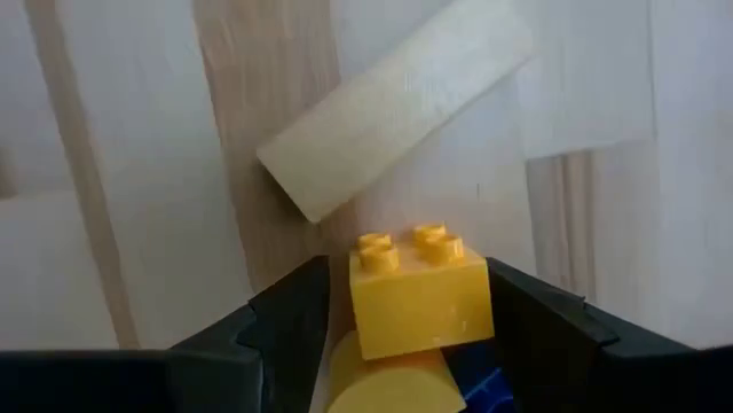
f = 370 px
EE vertical move in image to aim at the tan bar at [394, 103] - Up
range to the short yellow brick at [418, 301] from gripper tips - 1.2 inches
TCP lateral offset to the tan bar at [394, 103] - 0.2 inches to the left
the tan bar at [394, 103] z-depth - 3.8 inches
